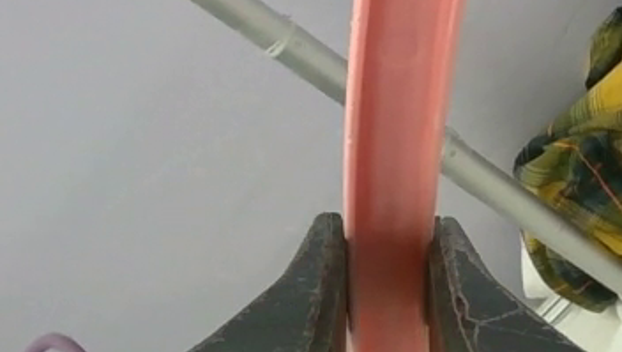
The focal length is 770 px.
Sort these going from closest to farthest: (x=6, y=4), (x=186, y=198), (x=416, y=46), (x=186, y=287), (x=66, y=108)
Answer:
(x=416, y=46)
(x=6, y=4)
(x=66, y=108)
(x=186, y=198)
(x=186, y=287)

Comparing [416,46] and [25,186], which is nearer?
[416,46]

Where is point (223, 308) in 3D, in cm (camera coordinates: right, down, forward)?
(-7.3, 11.3, 67.3)

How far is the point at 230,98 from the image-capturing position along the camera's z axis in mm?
570

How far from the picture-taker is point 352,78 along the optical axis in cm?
11.5

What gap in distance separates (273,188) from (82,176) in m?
0.142

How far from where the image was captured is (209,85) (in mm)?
562

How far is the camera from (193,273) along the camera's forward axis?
64.7 cm

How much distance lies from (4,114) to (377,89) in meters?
0.485

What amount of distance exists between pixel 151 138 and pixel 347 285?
47.4 centimetres

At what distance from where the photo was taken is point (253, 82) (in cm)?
56.7

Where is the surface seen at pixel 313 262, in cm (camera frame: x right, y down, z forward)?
(0.1, 1.3, 11.5)

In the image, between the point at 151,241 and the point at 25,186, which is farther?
the point at 151,241

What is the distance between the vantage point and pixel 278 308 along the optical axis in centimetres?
9.8

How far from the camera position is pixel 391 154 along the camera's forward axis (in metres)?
0.119

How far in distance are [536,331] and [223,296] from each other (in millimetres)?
592

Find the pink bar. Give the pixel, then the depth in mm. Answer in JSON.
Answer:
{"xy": [414, 32], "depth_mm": 108}

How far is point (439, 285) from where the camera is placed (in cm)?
10.9
